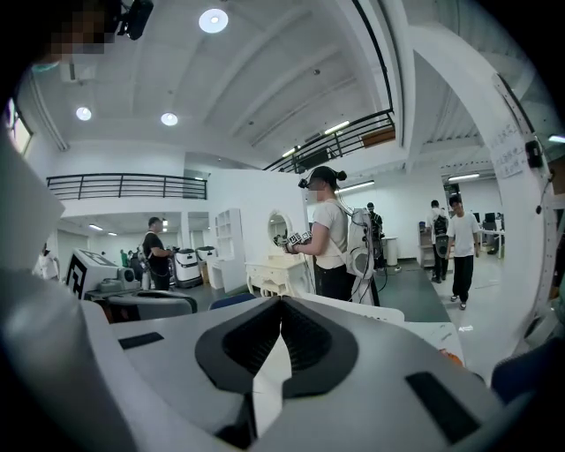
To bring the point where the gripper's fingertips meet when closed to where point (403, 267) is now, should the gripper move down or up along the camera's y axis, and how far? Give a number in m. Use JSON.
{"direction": "down", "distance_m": 0.909}

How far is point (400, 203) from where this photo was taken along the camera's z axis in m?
2.931

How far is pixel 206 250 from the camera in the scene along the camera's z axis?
354.7 cm

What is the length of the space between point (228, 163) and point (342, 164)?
5047mm

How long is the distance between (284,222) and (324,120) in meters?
5.692

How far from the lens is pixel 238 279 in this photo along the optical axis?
2736 millimetres

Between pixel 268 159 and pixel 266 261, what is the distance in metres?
6.110

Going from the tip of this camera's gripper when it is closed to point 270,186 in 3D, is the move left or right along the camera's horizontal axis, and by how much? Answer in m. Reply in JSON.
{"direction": "left", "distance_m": 0.203}

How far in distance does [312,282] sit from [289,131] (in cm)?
634.0

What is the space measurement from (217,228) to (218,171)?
5.785 ft

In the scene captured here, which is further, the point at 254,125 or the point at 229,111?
the point at 254,125

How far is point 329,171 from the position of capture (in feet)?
2.866

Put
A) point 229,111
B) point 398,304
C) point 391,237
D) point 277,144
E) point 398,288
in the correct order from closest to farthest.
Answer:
point 398,304 → point 398,288 → point 391,237 → point 229,111 → point 277,144

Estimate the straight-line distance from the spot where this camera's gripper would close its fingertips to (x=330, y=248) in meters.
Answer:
0.816

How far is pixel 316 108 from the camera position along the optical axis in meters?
4.123

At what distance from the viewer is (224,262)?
2596mm

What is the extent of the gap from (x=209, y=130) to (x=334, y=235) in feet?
21.762

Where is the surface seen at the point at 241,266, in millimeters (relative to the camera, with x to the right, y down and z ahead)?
(-915, 812, 2836)

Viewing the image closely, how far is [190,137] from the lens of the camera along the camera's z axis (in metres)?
4.028

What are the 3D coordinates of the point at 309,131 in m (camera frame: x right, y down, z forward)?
(1.280, -4.678, 5.475)

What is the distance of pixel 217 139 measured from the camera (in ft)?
15.623

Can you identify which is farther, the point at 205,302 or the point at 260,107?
the point at 260,107

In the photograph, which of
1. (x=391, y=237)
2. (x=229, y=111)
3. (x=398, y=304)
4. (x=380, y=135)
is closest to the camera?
(x=398, y=304)

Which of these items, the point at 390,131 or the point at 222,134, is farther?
the point at 222,134

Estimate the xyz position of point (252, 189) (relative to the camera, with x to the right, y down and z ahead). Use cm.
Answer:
(-61.9, -81.7, 259.6)

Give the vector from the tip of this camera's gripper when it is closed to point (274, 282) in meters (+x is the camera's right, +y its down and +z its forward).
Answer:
(-0.117, 0.709, 1.755)

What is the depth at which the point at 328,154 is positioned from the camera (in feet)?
11.122
